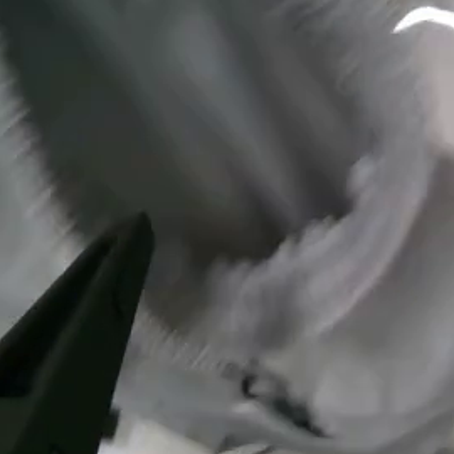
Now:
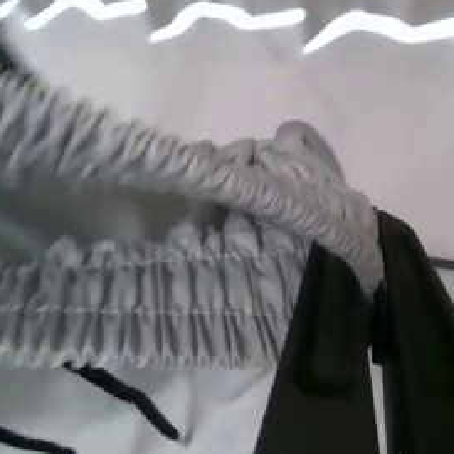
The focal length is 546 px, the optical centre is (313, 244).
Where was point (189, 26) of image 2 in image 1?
[411, 27]
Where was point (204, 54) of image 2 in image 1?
[422, 56]
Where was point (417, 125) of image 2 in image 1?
out of view
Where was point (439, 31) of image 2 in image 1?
out of view
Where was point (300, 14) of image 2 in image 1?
out of view
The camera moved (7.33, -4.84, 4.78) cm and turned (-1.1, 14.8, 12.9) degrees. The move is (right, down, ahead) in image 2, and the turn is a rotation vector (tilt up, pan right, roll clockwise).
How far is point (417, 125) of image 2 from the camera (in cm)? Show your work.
In image 1: out of view, so can't triangulate
Depth ~ 116.8 cm
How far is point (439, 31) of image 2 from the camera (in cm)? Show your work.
In image 1: out of view, so can't triangulate
Depth ~ 123.3 cm
